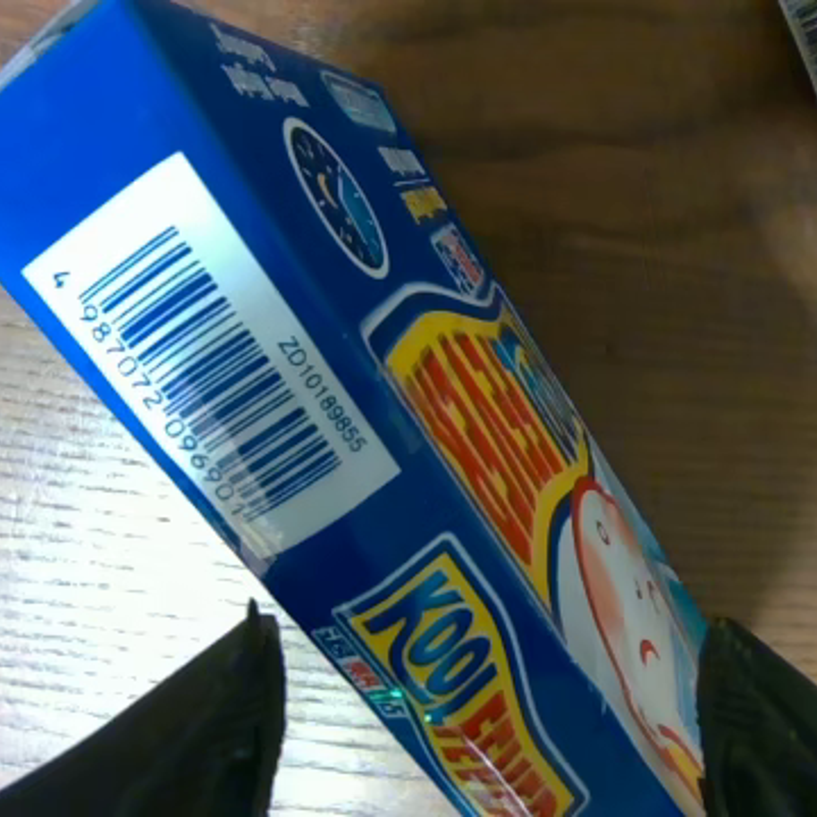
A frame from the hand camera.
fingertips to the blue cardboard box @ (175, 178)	left by 2.6 cm, up by 6.3 cm and back by 0.8 cm
